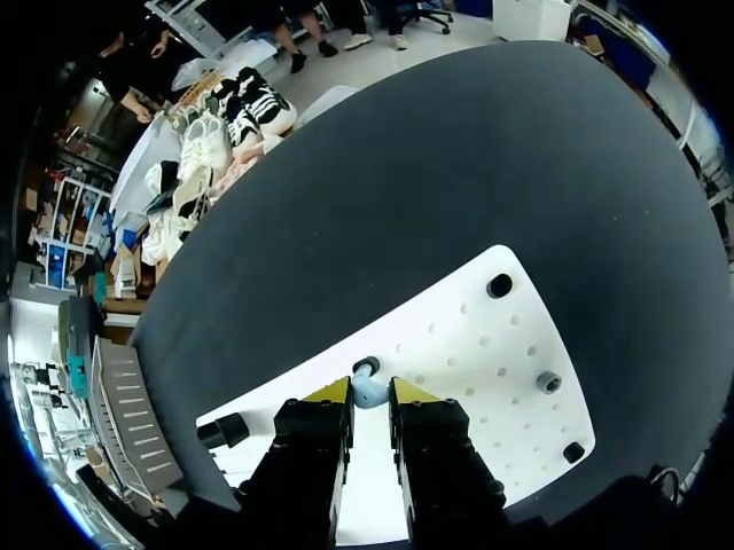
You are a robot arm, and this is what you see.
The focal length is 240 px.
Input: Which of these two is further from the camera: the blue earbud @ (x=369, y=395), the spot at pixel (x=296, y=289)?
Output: The spot at pixel (x=296, y=289) is farther.
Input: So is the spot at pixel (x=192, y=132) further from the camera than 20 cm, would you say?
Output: Yes
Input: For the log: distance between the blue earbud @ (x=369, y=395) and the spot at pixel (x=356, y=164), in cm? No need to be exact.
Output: roughly 15 cm
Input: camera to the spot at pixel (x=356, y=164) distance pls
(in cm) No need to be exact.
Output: Maybe 16 cm.
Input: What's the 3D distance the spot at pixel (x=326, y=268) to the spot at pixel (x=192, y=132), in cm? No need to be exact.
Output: Around 81 cm, point to point.
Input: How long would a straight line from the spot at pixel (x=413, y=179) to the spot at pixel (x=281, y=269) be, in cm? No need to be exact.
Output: 11 cm or so.
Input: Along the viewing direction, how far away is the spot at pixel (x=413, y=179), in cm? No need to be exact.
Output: Depth: 14 cm.
